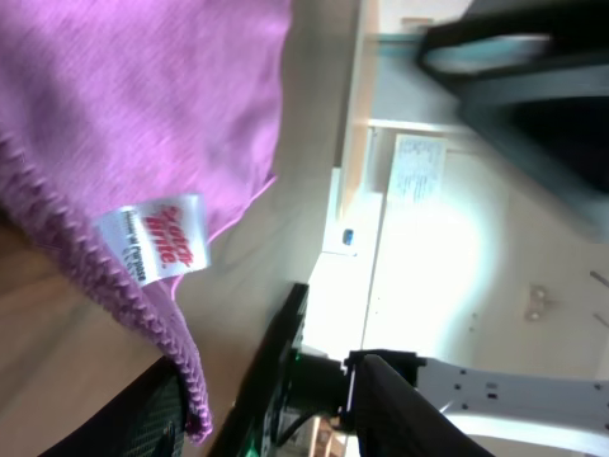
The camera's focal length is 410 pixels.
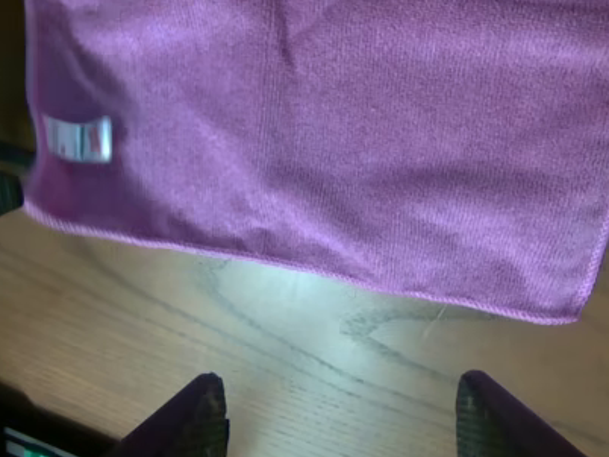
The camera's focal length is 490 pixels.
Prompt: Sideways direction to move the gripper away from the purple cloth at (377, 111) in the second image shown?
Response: left

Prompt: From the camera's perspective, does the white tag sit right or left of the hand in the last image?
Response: left

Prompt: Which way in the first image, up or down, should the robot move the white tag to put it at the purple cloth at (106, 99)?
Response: up

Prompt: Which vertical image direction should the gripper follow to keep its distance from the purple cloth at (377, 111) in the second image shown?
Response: down

